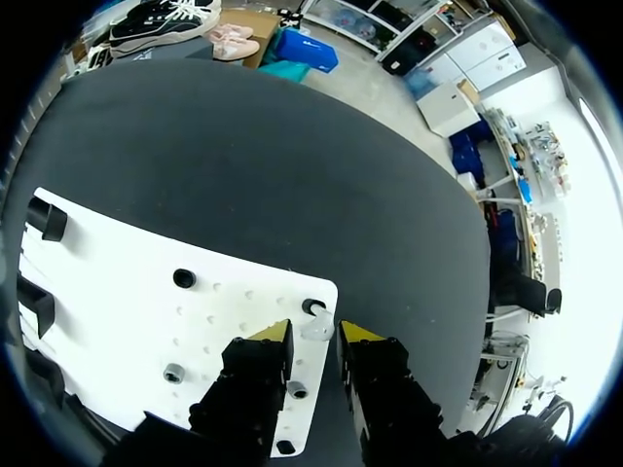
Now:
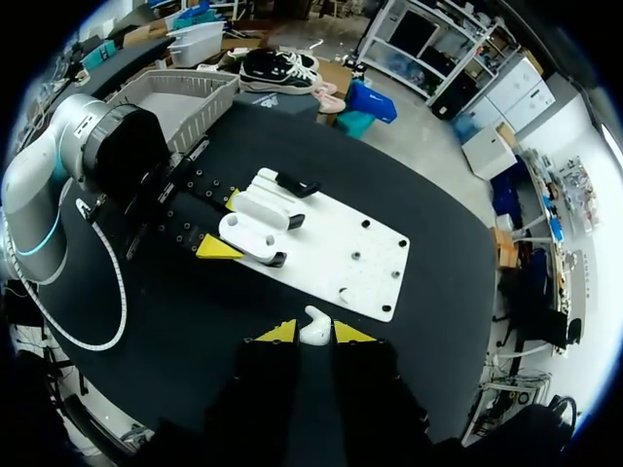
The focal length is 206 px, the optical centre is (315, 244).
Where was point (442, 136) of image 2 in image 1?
[394, 92]
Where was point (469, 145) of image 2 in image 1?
[425, 101]
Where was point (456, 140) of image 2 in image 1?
[409, 96]
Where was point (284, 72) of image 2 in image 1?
[162, 18]
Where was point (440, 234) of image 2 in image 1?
[416, 239]
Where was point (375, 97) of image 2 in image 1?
[310, 44]
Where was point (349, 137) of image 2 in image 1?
[207, 62]
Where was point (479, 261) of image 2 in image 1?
[474, 264]
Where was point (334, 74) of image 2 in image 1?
[256, 20]
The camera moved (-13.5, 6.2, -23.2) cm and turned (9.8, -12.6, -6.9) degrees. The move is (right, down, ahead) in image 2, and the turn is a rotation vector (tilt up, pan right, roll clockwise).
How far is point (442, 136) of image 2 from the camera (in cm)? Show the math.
Match in image 1: (394, 92)
Lens distortion: too large to triangulate
Estimated depth ~ 195.6 cm
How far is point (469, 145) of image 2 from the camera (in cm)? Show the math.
Match in image 1: (425, 101)
Lens distortion: too large to triangulate
Estimated depth ~ 185.1 cm
